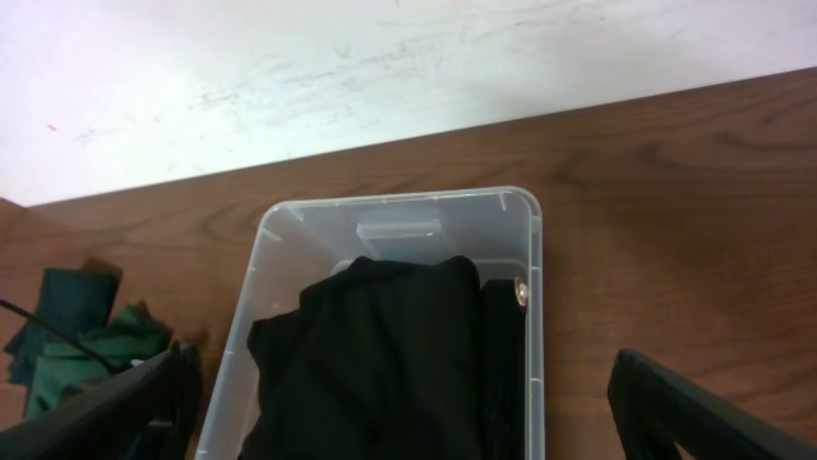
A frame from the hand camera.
Tell me the sideways offset of the container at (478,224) relative to the end effector. A rough figure will do. Tell me briefly.
0.07 m right to line up with the container.

Tell me the distance from the viewpoint to the container. A rough figure will do. Tell me briefly.
That's 0.40 m.

